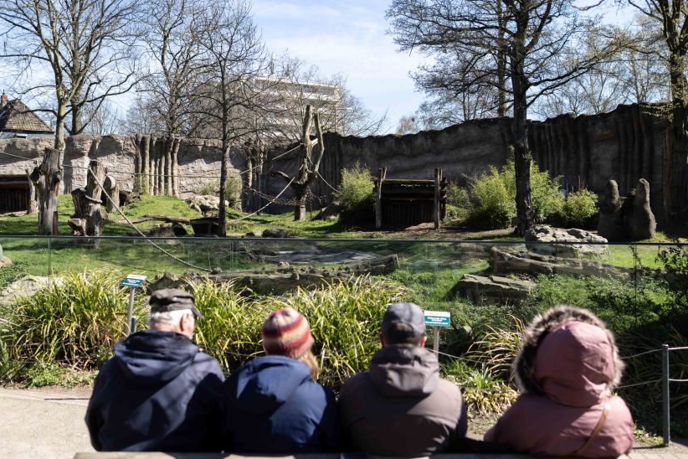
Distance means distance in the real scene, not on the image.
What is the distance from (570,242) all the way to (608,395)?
5.44 meters

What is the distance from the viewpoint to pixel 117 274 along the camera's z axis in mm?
9071

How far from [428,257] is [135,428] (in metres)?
5.64

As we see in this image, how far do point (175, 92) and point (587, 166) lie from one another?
19536mm

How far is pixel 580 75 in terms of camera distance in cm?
1858

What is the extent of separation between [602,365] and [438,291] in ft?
17.4

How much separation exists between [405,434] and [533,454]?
1.85 feet

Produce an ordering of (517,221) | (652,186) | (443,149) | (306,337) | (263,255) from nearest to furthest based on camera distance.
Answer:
1. (306,337)
2. (263,255)
3. (517,221)
4. (652,186)
5. (443,149)

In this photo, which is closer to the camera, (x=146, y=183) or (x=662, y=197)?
(x=662, y=197)

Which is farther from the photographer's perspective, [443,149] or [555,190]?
[443,149]

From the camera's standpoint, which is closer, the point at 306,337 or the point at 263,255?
the point at 306,337

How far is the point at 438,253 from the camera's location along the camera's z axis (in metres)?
8.55

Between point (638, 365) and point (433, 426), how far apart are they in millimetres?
4566

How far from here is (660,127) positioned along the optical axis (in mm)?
21900

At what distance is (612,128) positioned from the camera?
76.9 feet

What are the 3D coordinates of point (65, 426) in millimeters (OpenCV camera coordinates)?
(-2277, 1611, 6207)

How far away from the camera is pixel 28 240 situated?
34.6ft

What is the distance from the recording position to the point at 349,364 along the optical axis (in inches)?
269

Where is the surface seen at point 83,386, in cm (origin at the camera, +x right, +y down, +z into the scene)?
(-257, 154, 745)

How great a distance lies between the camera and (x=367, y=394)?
317cm

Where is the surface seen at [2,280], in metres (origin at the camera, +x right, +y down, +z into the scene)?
(-4.82, 0.71, 10.67)

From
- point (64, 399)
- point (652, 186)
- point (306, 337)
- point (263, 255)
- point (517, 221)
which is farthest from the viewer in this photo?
point (652, 186)

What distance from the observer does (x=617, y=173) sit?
23.4 meters
